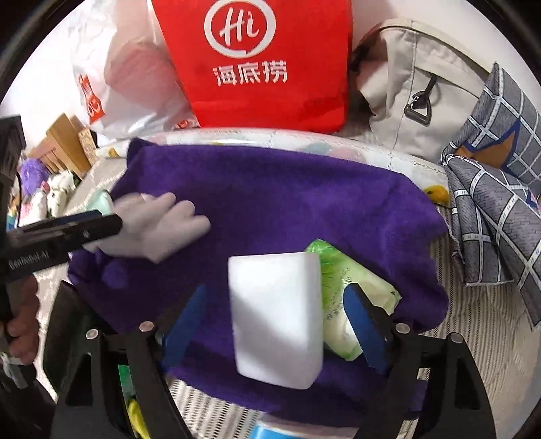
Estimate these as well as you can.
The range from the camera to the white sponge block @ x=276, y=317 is 4.0 inches.
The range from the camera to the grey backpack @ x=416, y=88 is 5.9 inches.
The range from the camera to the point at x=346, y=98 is 7.9 inches.
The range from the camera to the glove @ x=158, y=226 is 6.5 inches.
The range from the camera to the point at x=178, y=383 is 5.1 inches.
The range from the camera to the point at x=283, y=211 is 7.6 inches.
